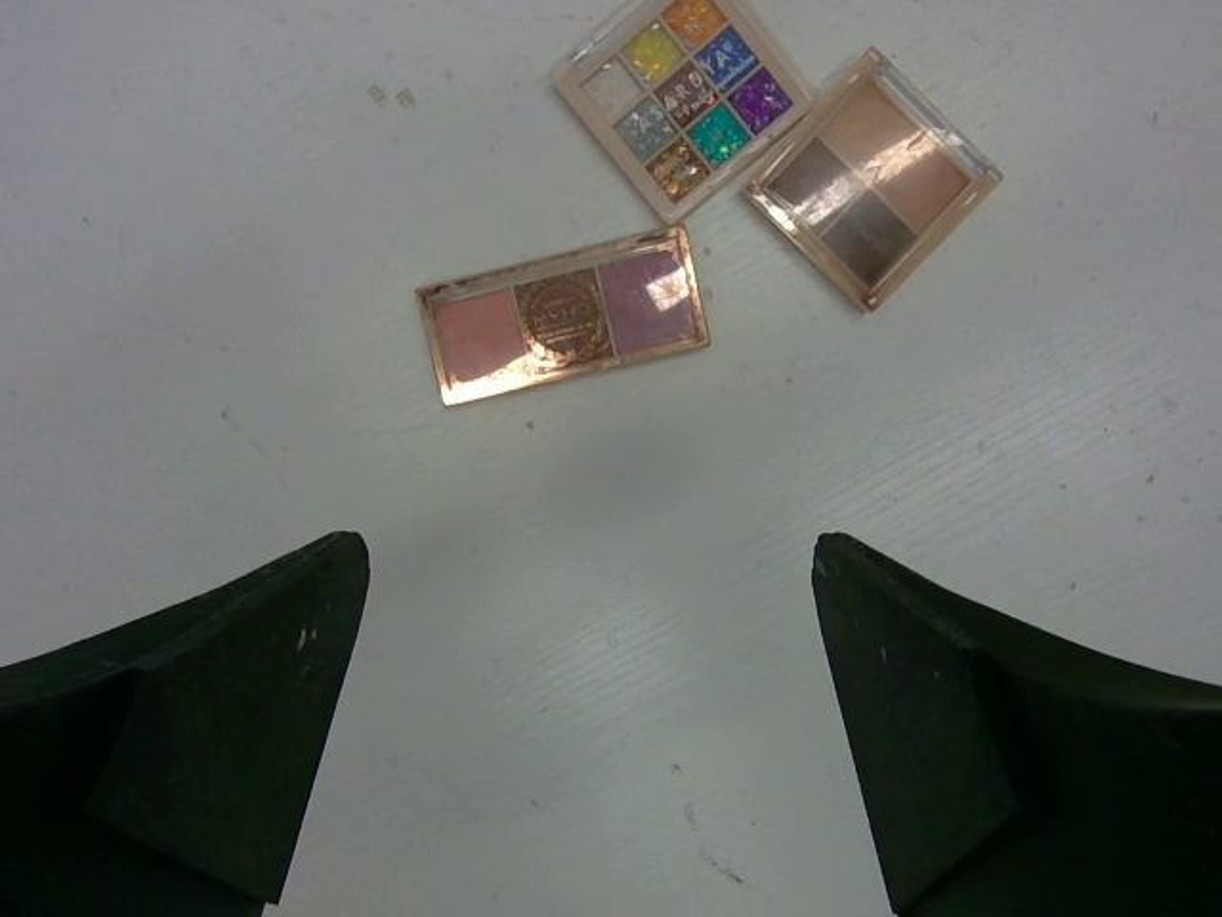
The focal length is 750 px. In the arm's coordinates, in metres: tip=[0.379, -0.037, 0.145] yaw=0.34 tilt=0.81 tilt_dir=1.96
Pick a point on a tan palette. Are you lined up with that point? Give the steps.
Tan palette: pixel (875, 176)
Going straight down, the gripper lands at: (621, 482)
Offset right in the picture: about 0.094 m
Offset up in the picture: about 0.114 m
Picture right, in the arm's axes = (cos(yaw), sin(yaw)) = (cos(0.34), sin(0.34)) = (0.943, 0.333)
Picture up, in the arm's axes = (-sin(yaw), cos(yaw)) = (-0.333, 0.943)
Move = offset right * picture right + offset up * picture up = 0.094 * (0.943, 0.333) + 0.114 * (-0.333, 0.943) = (0.051, 0.139) m
Target = tip + move = (0.379, -0.037) + (0.051, 0.139) = (0.430, 0.102) m
Distance to move = sqrt(0.051^2 + 0.139^2) = 0.148 m
Lined up (within 0.02 m)? 0.148 >= 0.02, so no
